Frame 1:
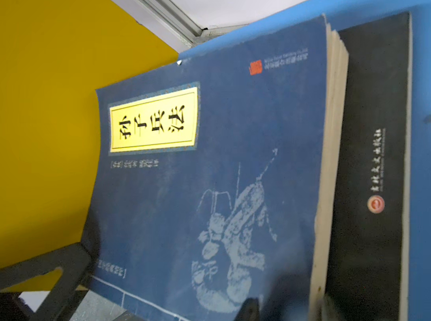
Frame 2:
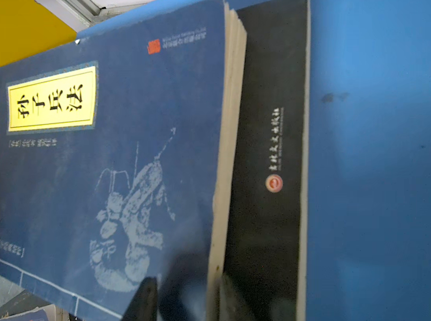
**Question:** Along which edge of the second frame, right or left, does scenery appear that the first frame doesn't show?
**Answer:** right

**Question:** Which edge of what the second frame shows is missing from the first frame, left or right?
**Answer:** right

